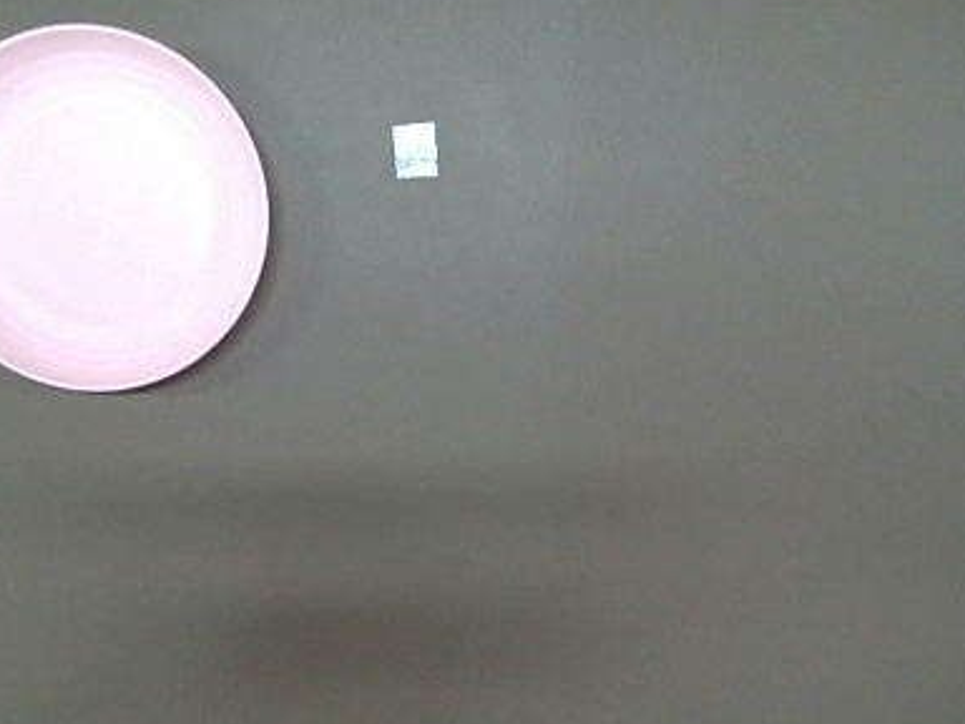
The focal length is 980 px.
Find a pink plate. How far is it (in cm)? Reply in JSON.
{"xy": [86, 197], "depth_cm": 55.5}
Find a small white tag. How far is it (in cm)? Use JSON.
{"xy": [410, 139], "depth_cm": 55.7}
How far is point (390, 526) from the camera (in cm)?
59.3
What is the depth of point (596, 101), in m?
0.557
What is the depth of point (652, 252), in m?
0.572
